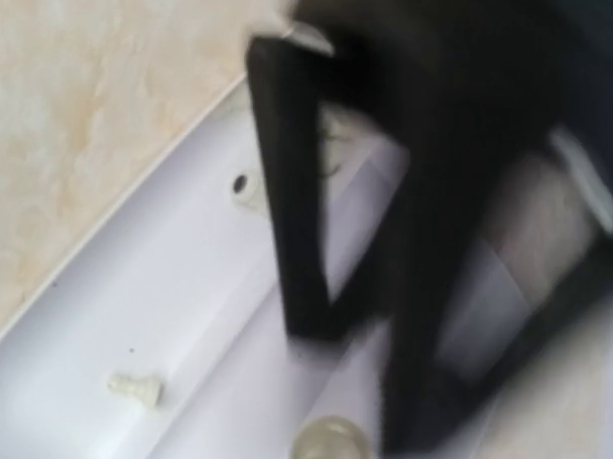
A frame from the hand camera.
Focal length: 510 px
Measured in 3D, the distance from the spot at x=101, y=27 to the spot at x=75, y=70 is 2.9 cm.
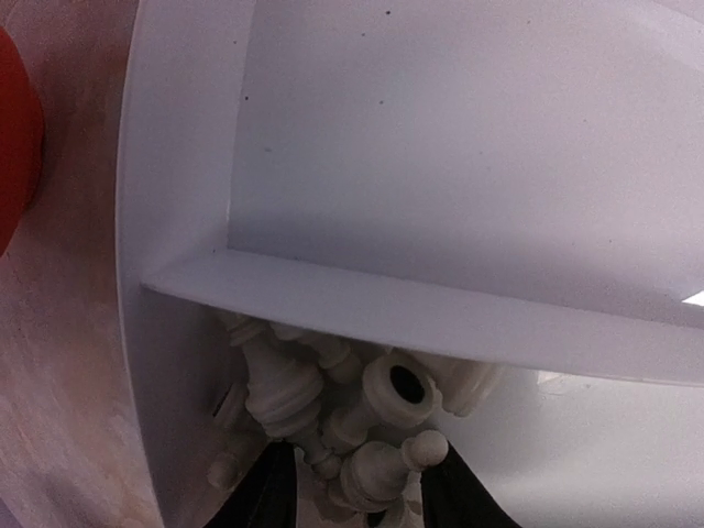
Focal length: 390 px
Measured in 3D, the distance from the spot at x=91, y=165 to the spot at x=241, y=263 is 6.9 cm.
